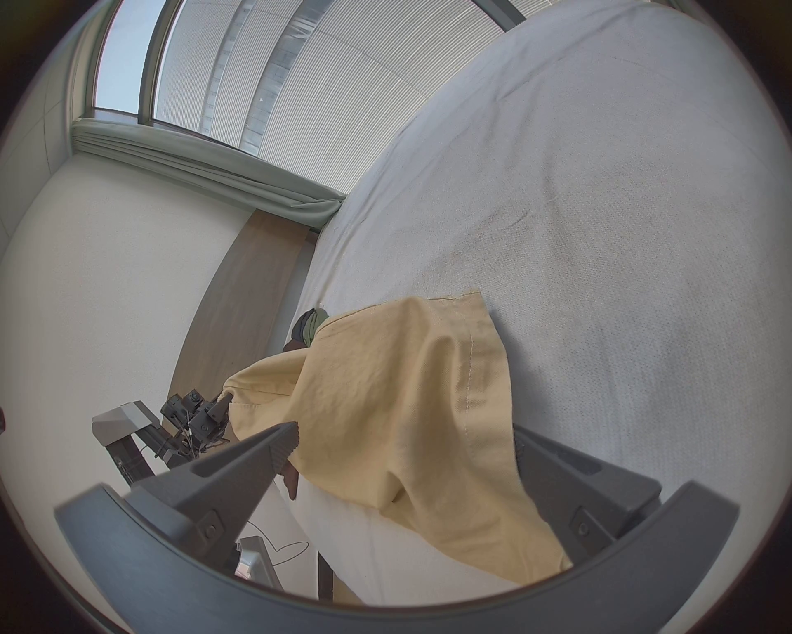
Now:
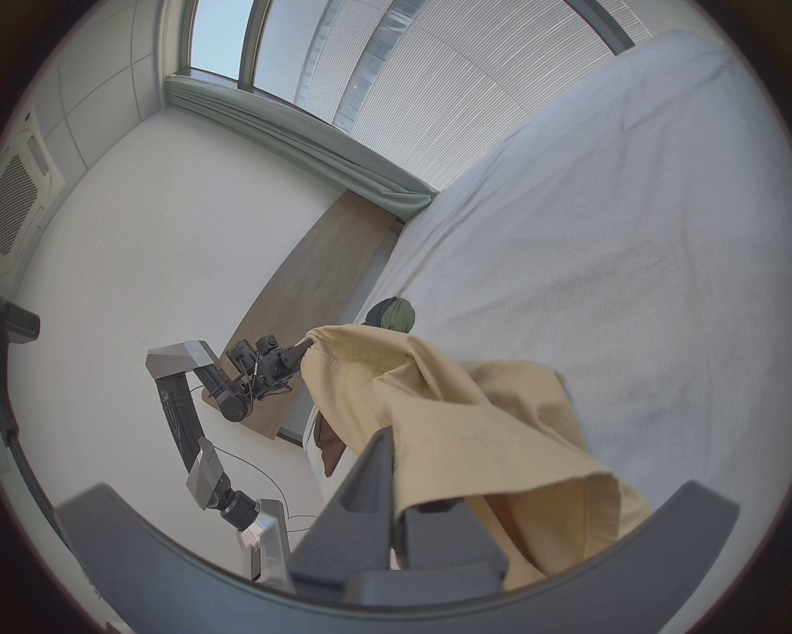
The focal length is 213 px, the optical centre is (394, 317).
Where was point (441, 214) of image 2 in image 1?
[347, 217]
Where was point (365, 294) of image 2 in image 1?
[292, 310]
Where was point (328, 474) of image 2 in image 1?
[293, 497]
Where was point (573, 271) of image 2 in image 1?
[446, 248]
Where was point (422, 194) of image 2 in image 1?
[330, 200]
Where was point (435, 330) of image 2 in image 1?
hidden
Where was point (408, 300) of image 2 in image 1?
[325, 308]
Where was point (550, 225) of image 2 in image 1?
[427, 208]
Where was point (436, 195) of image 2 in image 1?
[344, 198]
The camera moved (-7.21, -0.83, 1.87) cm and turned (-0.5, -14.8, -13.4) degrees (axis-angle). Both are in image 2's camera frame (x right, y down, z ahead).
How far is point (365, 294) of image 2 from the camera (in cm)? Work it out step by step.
Match in image 1: (292, 310)
Lens distortion: small
With the camera's turn undone = (292, 310) rotated by (0.5, 14.8, 13.4) degrees = (357, 293)
Shift in x = 357 - 365 = -8 px, too small to triangulate
Depth ~ 120.7 cm
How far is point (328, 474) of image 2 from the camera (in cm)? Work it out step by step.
Match in image 1: (293, 497)
Lens distortion: too large to triangulate
Depth ~ 44.8 cm
